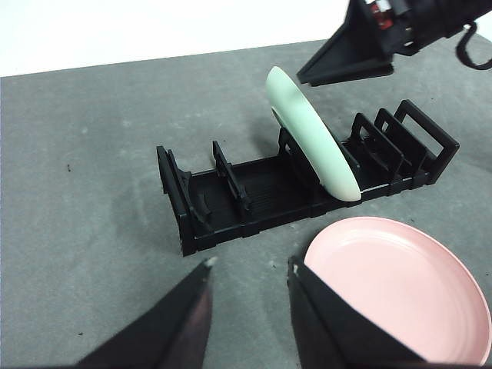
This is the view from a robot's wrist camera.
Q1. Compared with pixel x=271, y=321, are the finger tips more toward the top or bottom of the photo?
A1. top

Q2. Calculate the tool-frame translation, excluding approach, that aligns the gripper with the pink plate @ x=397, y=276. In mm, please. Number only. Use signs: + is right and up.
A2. (174, -180)

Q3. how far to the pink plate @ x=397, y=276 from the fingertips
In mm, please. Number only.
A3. 356

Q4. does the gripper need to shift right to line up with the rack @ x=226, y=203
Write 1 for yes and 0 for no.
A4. 0

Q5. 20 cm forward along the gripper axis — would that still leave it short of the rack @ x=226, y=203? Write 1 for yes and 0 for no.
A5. 1

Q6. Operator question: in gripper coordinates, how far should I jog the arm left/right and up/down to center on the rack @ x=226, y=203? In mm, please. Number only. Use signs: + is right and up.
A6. (-36, -119)

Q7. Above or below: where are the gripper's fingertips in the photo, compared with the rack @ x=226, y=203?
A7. below

